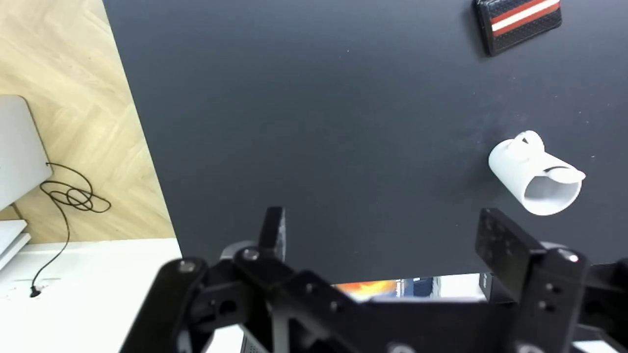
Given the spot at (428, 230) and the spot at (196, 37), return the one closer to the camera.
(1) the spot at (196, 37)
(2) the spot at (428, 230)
1
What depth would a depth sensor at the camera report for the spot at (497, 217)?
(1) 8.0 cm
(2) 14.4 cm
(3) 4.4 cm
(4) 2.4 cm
2
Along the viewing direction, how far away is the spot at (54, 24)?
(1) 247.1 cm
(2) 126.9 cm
2
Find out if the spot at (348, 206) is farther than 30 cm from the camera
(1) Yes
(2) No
1
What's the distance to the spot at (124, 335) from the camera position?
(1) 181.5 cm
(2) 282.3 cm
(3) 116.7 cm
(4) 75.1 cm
3
